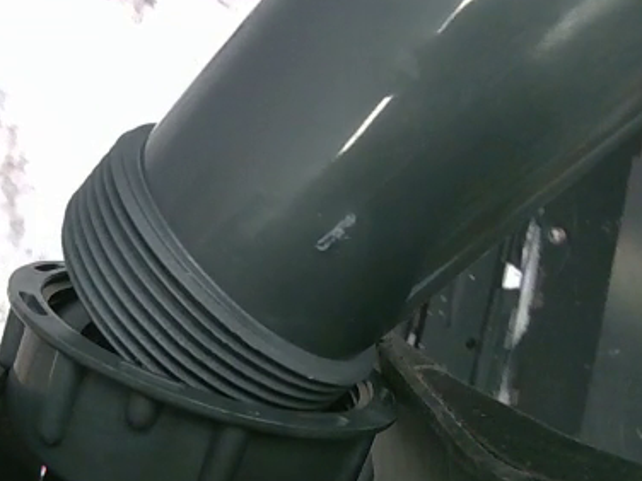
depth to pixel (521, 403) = 454 millimeters.
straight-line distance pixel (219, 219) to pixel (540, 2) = 45 millimeters.
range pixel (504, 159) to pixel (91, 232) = 56 millimeters.
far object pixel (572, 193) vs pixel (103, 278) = Pixel (572, 193).
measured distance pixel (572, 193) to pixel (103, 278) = 440 millimeters.
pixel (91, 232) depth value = 91 millimeters.
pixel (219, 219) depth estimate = 84 millimeters.
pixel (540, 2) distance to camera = 79 millimeters.
